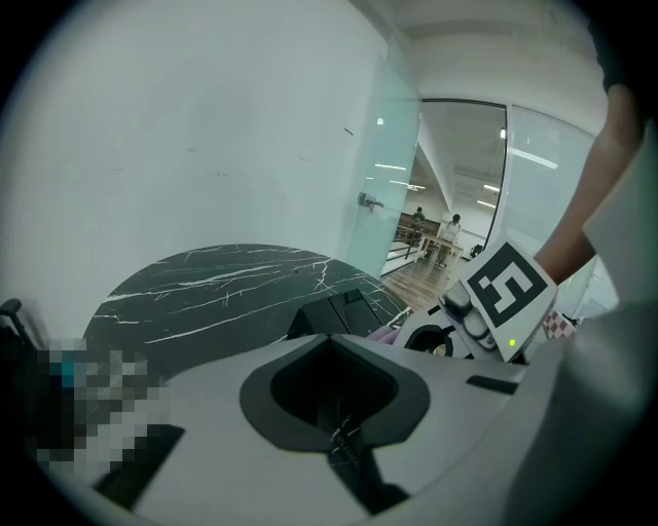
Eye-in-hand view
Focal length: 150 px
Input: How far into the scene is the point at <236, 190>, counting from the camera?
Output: 0.547 metres
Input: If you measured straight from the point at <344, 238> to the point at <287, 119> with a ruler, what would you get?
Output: 0.792 metres
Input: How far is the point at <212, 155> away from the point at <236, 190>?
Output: 0.168 metres
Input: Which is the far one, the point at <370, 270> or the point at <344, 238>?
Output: the point at <370, 270>
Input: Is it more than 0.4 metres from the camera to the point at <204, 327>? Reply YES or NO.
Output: NO
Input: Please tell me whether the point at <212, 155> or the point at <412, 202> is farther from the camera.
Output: the point at <412, 202>
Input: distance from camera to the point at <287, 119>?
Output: 0.544 metres
